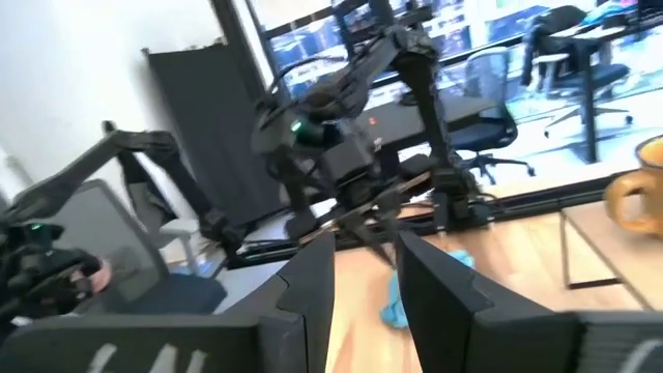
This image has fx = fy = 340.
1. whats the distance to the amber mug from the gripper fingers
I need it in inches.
Around 15.7 inches, I'd say.
